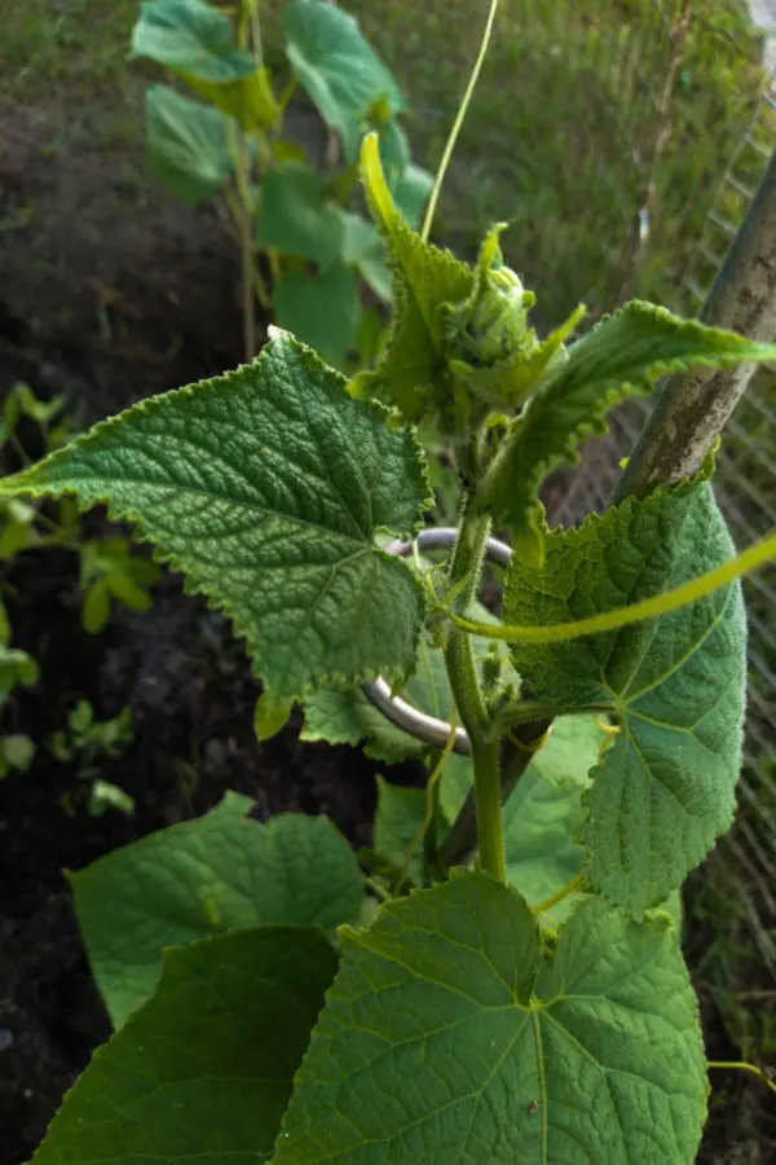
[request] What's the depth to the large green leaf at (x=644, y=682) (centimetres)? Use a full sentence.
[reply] Measured from the camera, the large green leaf at (x=644, y=682) is 42 cm away.
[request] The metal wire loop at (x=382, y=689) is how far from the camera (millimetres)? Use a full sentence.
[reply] From where the picture was taken, the metal wire loop at (x=382, y=689) is about 446 mm away.
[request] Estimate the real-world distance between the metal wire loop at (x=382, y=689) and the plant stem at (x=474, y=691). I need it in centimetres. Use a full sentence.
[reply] In the real scene, the metal wire loop at (x=382, y=689) and the plant stem at (x=474, y=691) are separated by 4 cm, point to point.
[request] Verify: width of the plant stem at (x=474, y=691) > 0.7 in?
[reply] Nope
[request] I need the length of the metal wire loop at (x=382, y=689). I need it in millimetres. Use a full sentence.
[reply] The longest measurement of the metal wire loop at (x=382, y=689) is around 63 mm.
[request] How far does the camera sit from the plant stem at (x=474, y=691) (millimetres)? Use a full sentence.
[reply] The range from the camera to the plant stem at (x=474, y=691) is 419 mm.
